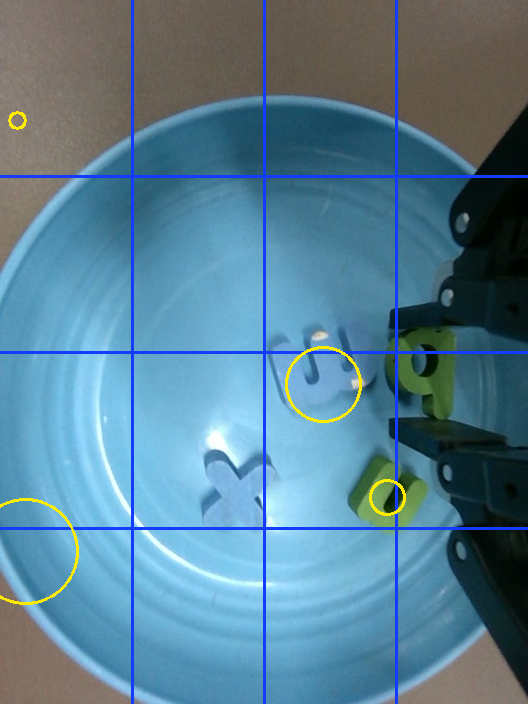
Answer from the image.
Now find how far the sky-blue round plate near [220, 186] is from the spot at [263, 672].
0.165 m
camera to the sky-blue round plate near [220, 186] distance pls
0.144 m
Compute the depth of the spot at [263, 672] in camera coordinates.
0.143 m
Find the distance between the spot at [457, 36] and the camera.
0.172 m
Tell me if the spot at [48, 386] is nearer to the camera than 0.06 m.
no
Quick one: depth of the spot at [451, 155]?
0.141 m
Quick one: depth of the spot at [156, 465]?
0.148 m
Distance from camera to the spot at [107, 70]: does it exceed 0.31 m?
no
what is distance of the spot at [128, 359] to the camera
0.146 m
